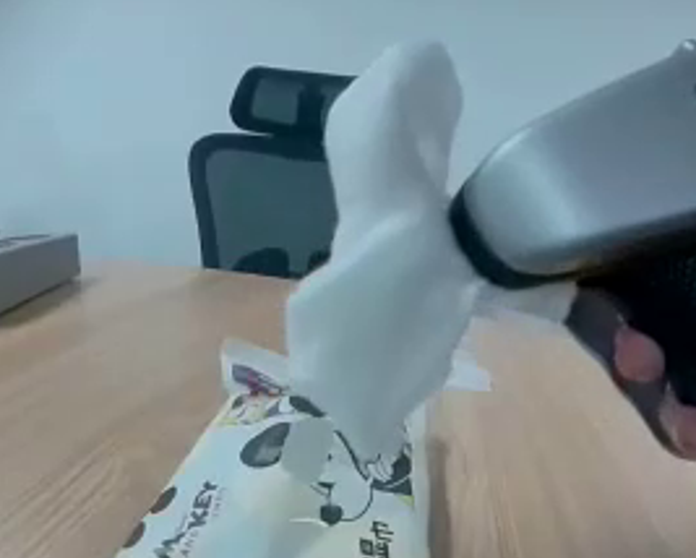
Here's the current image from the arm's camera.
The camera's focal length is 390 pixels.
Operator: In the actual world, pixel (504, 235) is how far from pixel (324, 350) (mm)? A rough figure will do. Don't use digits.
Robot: forty millimetres
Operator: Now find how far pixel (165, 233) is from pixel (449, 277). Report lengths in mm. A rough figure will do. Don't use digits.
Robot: one thousand six hundred forty millimetres
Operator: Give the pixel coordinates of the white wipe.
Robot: (384, 233)
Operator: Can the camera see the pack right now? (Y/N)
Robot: Y
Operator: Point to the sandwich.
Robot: sandwich not visible
